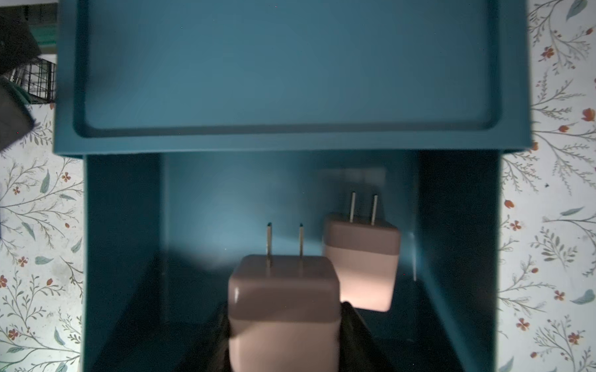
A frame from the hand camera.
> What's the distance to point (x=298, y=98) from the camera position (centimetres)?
~8.9 cm
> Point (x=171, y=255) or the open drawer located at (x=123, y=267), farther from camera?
point (x=171, y=255)
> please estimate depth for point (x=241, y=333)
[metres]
~0.071 m
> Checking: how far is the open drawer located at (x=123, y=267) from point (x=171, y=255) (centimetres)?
~3.4 cm
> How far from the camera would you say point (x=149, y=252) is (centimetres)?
~15.3 cm
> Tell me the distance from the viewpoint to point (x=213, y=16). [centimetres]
~9.2 cm
